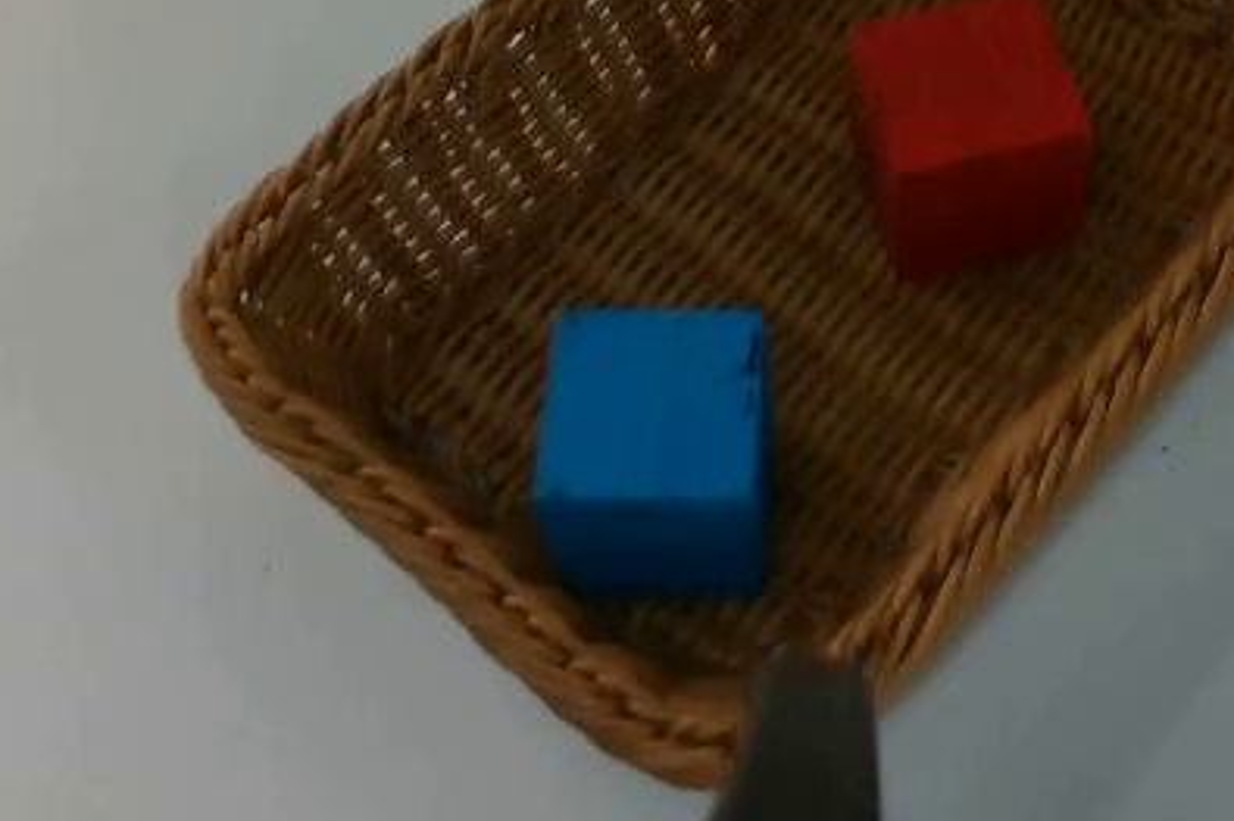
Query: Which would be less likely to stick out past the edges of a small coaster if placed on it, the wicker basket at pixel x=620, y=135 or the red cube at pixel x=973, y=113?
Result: the red cube
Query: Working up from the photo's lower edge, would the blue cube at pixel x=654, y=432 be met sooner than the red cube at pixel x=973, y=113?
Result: yes
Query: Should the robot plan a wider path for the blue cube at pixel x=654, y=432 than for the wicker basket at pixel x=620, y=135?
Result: no
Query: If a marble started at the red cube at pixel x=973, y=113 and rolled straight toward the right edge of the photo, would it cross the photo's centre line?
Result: no
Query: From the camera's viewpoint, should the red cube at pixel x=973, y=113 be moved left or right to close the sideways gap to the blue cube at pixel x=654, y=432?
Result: left
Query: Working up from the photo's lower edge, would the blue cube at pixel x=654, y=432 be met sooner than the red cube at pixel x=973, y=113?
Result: yes
